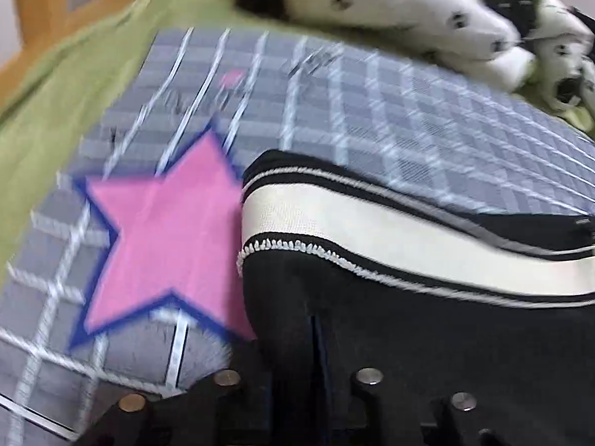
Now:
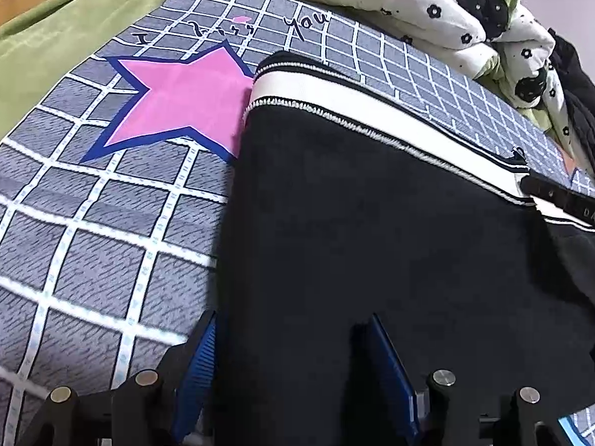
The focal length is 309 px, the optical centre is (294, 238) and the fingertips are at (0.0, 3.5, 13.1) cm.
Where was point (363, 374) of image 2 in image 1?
out of view
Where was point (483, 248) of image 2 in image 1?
[539, 391]
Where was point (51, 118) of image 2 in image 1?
[26, 289]
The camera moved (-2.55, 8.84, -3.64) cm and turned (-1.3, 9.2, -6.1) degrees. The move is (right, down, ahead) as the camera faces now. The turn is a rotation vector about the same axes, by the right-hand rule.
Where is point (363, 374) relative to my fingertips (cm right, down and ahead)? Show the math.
Match in image 1: out of view, so can't triangulate
Depth by eye ≈ 11.2 cm
Right of the camera ≈ 2.7 cm
Down from the camera ≈ 5.4 cm
Offset = (right, down, depth) - fingertips = (2.7, 5.4, 11.2) - (0.0, 3.5, 13.1) = (2.7, 1.9, -1.9) cm
Between the fingers? maybe
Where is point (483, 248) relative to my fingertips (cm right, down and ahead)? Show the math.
Match in image 1: (539, 391)
Lens distortion: too large to triangulate
Depth by eye ≈ 17.9 cm
Right of the camera ≈ 12.6 cm
Down from the camera ≈ 0.6 cm
Offset = (right, down, depth) - fingertips = (12.6, 0.6, 17.9) - (0.0, 3.5, 13.1) = (12.6, -2.9, 4.8) cm
Between the fingers? no
